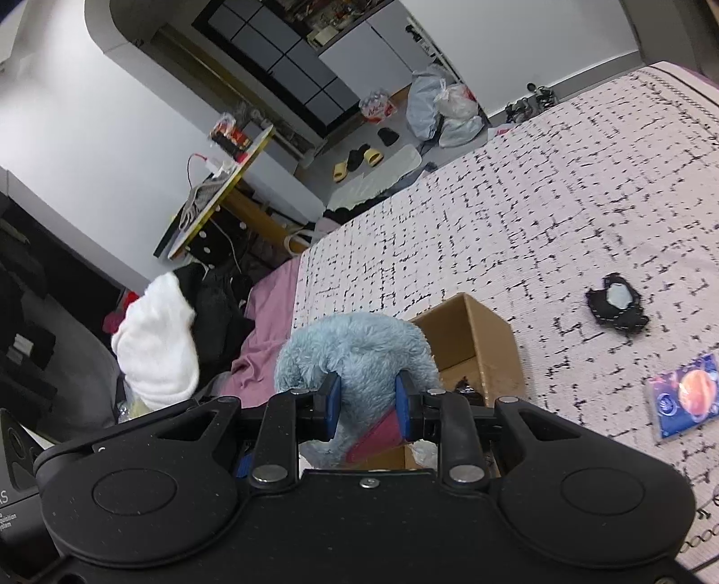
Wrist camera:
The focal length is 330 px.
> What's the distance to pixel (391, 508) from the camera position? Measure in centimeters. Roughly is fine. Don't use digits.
five centimetres
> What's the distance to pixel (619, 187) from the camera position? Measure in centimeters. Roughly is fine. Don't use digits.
thirty-one centimetres
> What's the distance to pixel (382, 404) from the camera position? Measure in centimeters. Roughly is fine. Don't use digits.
thirteen centimetres
